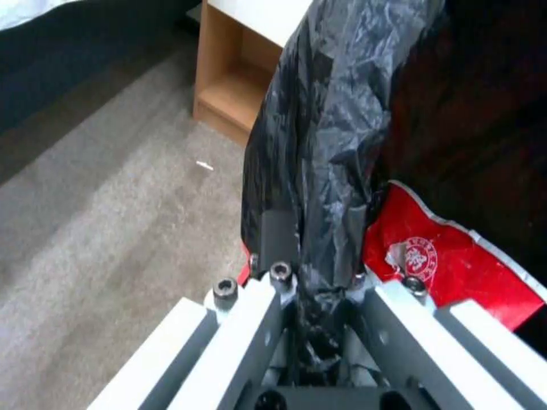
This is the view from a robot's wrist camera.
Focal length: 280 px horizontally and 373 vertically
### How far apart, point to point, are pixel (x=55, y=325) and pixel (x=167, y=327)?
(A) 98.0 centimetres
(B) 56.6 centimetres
(B) 56.6 centimetres

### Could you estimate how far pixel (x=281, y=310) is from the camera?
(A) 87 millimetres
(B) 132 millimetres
(A) 87 millimetres

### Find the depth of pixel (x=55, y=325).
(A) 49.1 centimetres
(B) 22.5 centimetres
(A) 49.1 centimetres

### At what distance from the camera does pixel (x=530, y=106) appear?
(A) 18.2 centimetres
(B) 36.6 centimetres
(A) 18.2 centimetres

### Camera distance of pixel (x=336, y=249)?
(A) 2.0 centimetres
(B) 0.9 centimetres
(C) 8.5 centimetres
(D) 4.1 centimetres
(C) 8.5 centimetres

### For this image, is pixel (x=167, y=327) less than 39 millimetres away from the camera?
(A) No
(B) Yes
(A) No

